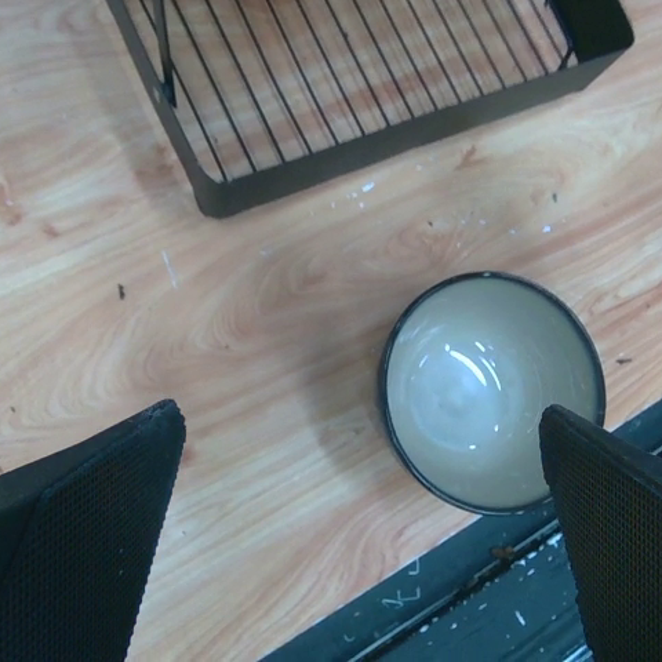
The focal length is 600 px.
Q: How far sideways must you move the gripper to be aligned with the bowl at [487, 359]?
a) right by 73 millimeters
b) left by 73 millimeters
A: a)
Q: Identify whether the rack at [301, 88] is left or right of the gripper in the image.
a) left
b) right
A: a)
Q: Give the depth of the bowl at [487, 359] relative to the camera.
a) 98 millimeters
b) 187 millimeters
c) 357 millimeters
A: c)
Q: Moving forward 600 millimeters along where it's aimed, does the hand stay short of the rack at [301, 88]?
a) No
b) Yes
A: a)
